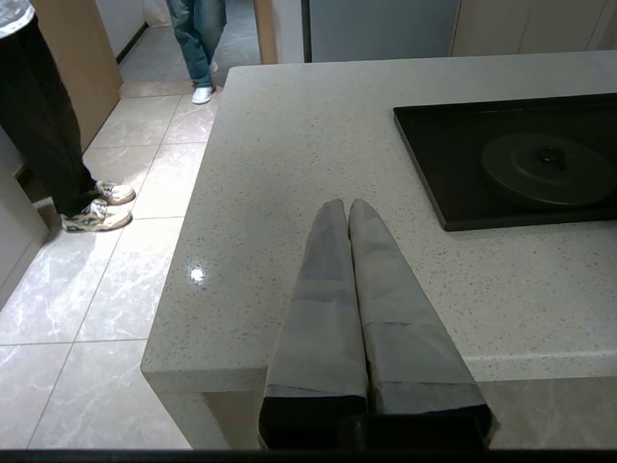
| distance from camera to point (x=124, y=37) | 325 centimeters. |
| point (x=153, y=124)/point (x=345, y=38) farther from lens | Point (x=153, y=124). |
| point (x=421, y=26) z-depth | 178 centimeters. |
| point (x=150, y=175) camera distance | 211 centimeters. |
| distant one of point (x=398, y=42), point (x=609, y=220) | Point (x=398, y=42). |
| true distance point (x=153, y=124) to point (x=345, y=38) | 132 centimeters. |
